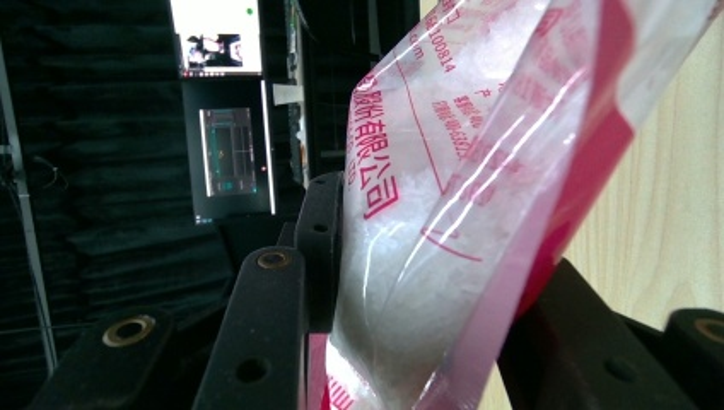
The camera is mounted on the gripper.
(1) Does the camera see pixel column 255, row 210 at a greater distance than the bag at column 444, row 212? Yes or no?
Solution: Yes
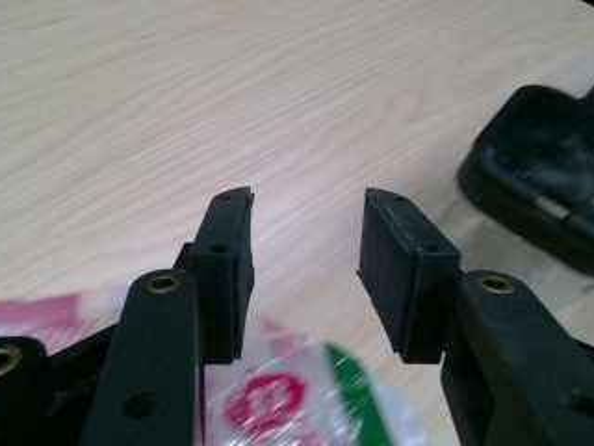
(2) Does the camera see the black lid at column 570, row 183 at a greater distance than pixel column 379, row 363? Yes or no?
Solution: No
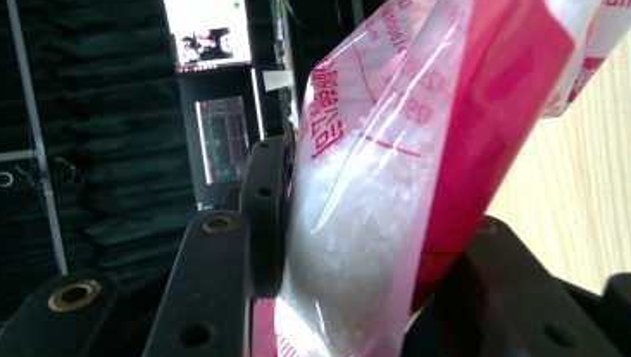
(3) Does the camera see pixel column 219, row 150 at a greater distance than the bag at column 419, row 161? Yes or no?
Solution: Yes
